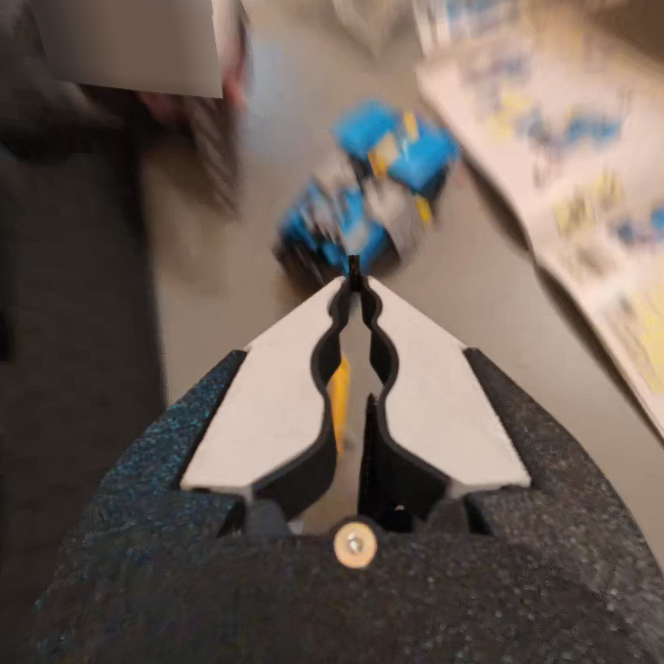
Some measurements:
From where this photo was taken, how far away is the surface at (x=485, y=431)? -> roughly 7.1 centimeters
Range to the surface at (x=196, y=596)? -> roughly 4.9 centimeters
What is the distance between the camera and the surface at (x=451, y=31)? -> roughly 28.5 centimeters
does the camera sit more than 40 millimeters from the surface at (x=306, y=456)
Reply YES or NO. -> YES
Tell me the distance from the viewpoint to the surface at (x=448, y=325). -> roughly 21.7 centimeters
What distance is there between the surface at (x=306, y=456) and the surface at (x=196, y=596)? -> roughly 2.6 centimeters
